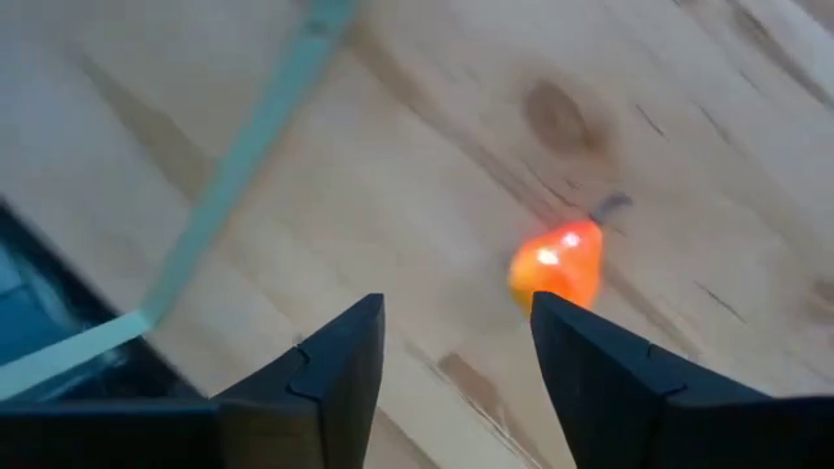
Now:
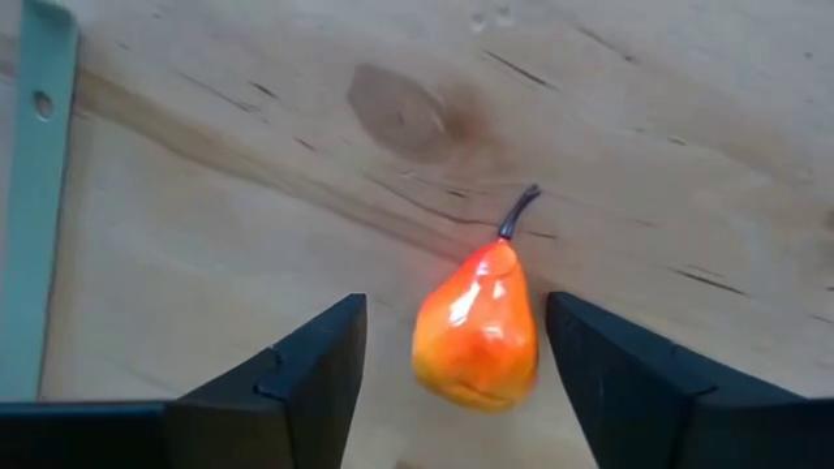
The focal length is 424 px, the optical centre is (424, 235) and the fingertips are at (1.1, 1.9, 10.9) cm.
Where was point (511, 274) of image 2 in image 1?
[592, 245]
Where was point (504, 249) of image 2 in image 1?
[592, 229]
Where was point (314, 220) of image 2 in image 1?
[465, 170]
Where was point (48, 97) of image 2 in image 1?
[326, 26]
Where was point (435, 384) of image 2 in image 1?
[523, 294]
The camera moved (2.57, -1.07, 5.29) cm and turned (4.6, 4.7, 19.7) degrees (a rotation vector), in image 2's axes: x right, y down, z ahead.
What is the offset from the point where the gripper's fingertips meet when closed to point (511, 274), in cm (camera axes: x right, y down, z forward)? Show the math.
In image 1: (592, 245)
Lens distortion: small
With the camera's turn undone = (592, 245) rotated by (-4.6, -4.7, -19.7) degrees = (553, 228)
Parallax in y = 228 - 274 = -46 px
Pixels from centre = 228 - 235 = -7 px
Depth = (focal length * move down - pixels from centre * move ahead) / parallax = (424 * (-1.07) - (-7) * 5.29) / (-46) = (-453.68 - (-37.03)) / (-46) = -416.65 / (-46) = 9.1 cm
Right of the camera = (x - centre x) * depth / focal length = (511 - 424) * 9.1 / 424 = 1.9 cm
Down from the camera = (y - centre y) * depth / focal length = (274 - 235) * 9.1 / 424 = 0.8 cm
From the fingertips = (right, down, depth) - fingertips = (1.9, 0.8, 9.1) - (1.1, 1.9, 10.9) = (0.8, -1.1, -1.8) cm
Between the fingers? maybe
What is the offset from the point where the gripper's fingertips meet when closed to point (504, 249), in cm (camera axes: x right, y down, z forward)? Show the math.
In image 1: (592, 229)
Lens distortion: small
With the camera's turn undone = (592, 229) rotated by (-4.6, -4.7, -19.7) degrees = (547, 213)
Parallax in x = 547 - 504 = 43 px
Pixels from centre = 547 - 424 = 123 px
Depth = (focal length * move right - pixels from centre * move ahead) / parallax = (424 * 2.57 - 123 * 5.29) / 43 = (1089.68 - 650.67) / 43 = 439.01 / 43 = 10.2 cm
Right of the camera = (x - centre x) * depth / focal length = (504 - 424) * 10.2 / 424 = 1.9 cm
Down from the camera = (y - centre y) * depth / focal length = (249 - 235) * 10.2 / 424 = 0.3 cm
From the fingertips = (right, down, depth) - fingertips = (1.9, 0.3, 10.2) - (1.1, 1.9, 10.9) = (0.8, -1.6, -0.7) cm
Between the fingers? maybe
